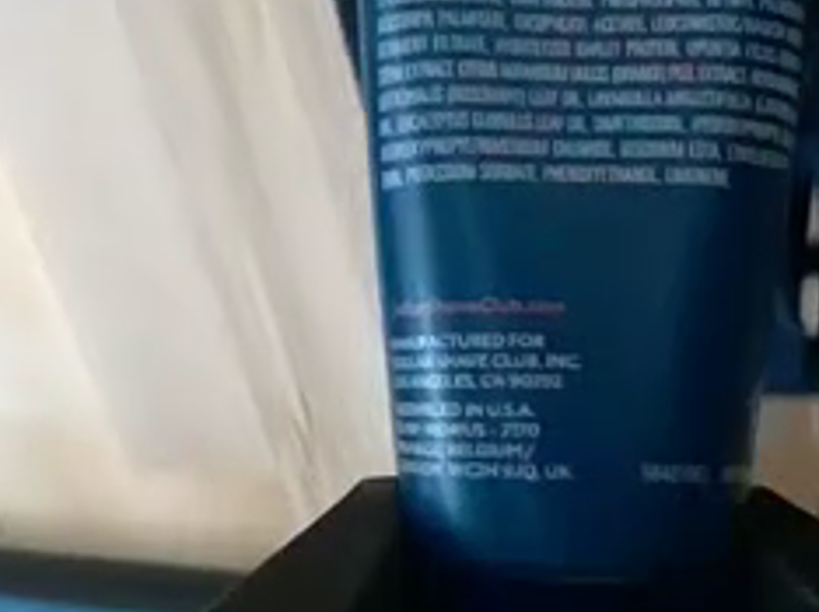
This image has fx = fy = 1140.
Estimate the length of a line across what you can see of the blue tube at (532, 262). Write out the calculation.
Real size ≈ 3.1 cm
Edges: (379, 262), (775, 262)
Size in the image = 775 − 379 = 396 px
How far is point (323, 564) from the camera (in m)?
0.085
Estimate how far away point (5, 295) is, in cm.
28.8
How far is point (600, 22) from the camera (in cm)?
8.1
